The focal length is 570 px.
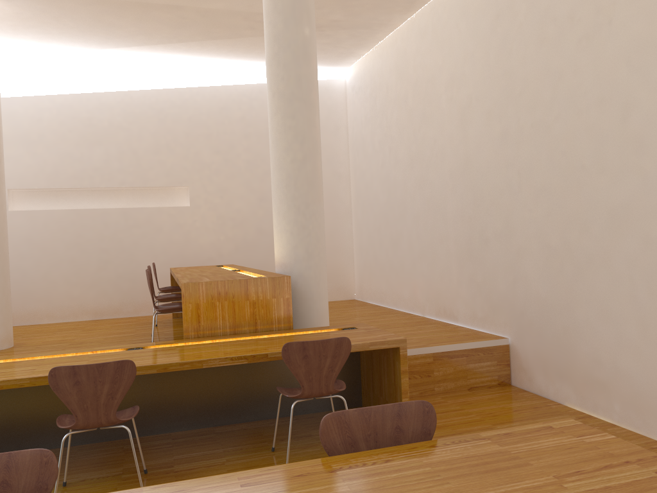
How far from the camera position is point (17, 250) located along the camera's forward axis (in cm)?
683

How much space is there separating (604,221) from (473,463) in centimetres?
252

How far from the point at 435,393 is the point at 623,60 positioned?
2617 millimetres

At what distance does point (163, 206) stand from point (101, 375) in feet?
16.7

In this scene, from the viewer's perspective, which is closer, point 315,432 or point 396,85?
point 315,432

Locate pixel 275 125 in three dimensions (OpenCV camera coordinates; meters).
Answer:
(-0.43, -0.97, 4.57)

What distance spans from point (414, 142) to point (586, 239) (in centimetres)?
267

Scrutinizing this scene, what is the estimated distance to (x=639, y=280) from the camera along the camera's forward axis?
3.31 m

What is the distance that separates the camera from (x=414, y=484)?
142 cm

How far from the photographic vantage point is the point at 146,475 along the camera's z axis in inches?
121

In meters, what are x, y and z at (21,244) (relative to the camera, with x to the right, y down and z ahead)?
(-3.69, -0.02, 6.84)

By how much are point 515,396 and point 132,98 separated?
573 centimetres

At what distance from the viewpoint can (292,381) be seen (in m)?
4.01

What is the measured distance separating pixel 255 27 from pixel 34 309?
424 cm

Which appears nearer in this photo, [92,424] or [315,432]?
[92,424]

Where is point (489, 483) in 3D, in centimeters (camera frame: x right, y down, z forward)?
(40, 59, 141)

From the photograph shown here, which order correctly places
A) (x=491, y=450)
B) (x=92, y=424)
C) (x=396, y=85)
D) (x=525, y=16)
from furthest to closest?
(x=396, y=85) → (x=525, y=16) → (x=92, y=424) → (x=491, y=450)

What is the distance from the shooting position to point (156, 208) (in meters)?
7.30

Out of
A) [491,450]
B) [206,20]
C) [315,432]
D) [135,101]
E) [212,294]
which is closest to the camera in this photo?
[491,450]

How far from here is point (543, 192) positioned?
13.4 ft

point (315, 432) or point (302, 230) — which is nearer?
point (315, 432)

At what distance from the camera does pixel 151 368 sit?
3.04 metres

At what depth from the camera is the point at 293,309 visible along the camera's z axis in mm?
4546
